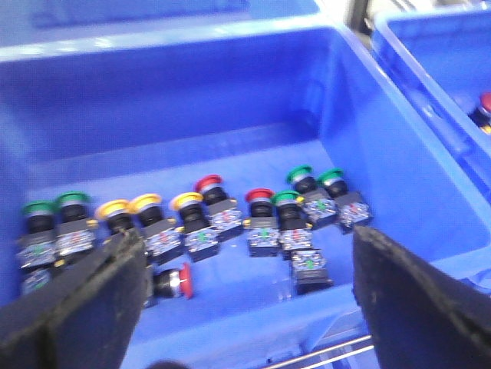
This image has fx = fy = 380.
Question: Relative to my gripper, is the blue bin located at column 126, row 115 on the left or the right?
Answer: left

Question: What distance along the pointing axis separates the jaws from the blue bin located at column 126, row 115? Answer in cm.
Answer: 36.8cm

